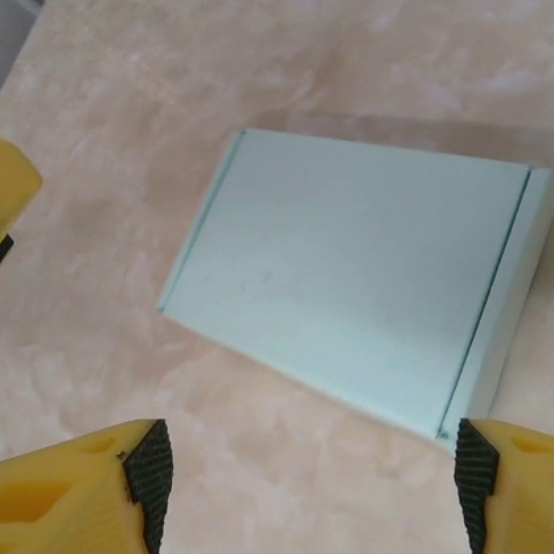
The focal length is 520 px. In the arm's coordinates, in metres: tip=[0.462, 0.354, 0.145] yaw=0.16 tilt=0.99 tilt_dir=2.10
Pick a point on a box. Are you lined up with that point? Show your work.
Box: at (352, 283)
Going straight down, the gripper lands at: (478, 471)
Offset right in the image ≈ -0.029 m
Offset up in the image ≈ 0.067 m
Image right, in the arm's axes = (cos(yaw), sin(yaw)) = (cos(0.16), sin(0.16)) = (0.987, 0.159)
Image up, in the arm's axes = (-sin(yaw), cos(yaw)) = (-0.159, 0.987)
Move = offset right × image right + offset up × image up = -0.029 × (0.987, 0.159) + 0.067 × (-0.159, 0.987) = (-0.039, 0.062) m
Target = tip + move = (0.462, 0.354) + (-0.039, 0.062) = (0.423, 0.416) m
Distance to move = √((-0.039)² + 0.062²) = 0.073 m
Lined up (within 0.02 m)? 0.073 ≥ 0.02, so no
